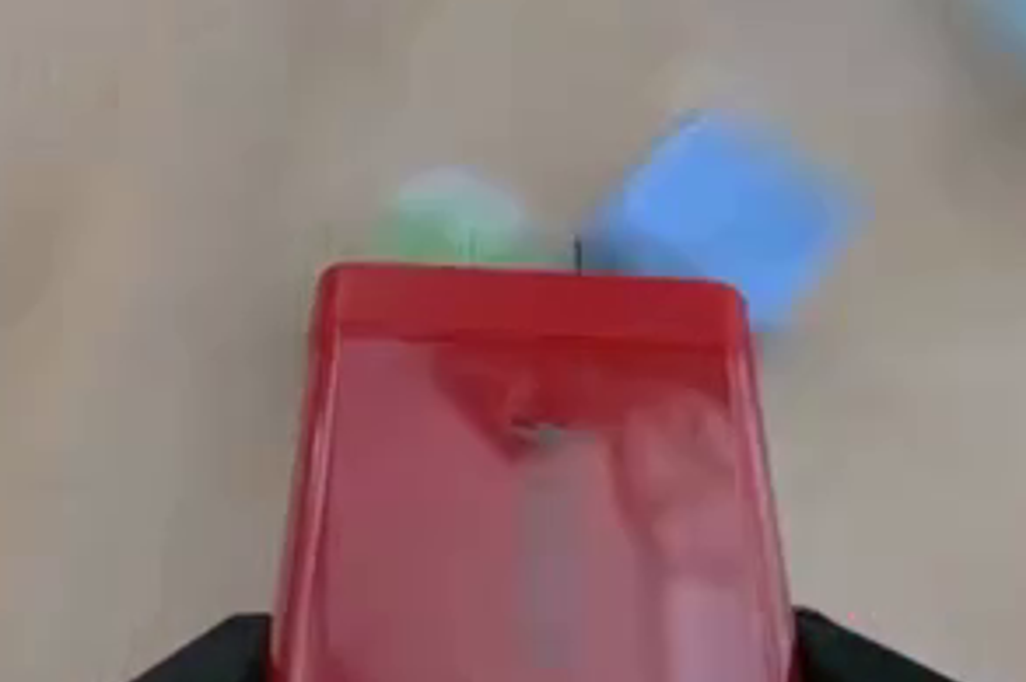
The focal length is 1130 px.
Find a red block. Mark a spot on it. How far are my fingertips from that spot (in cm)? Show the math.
Where the fingertips would meet: pixel (516, 651), depth: about 10.9 cm
Red block: pixel (530, 571), depth: about 9.2 cm
Ahead = object depth - fingertip depth = 9.2 - 10.9 = -1.7 cm
Right of the fingertips: about 0.0 cm
Down from the fingertips: about -0.9 cm
Distance = sqrt(ahead^2 + right^2 + down^2) = sqrt((-1.7)^2 + 0.0^2 + (-0.9)^2) = 1.9 cm
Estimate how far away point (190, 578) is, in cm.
19.2
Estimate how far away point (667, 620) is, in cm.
9.0
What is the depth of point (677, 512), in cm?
9.6
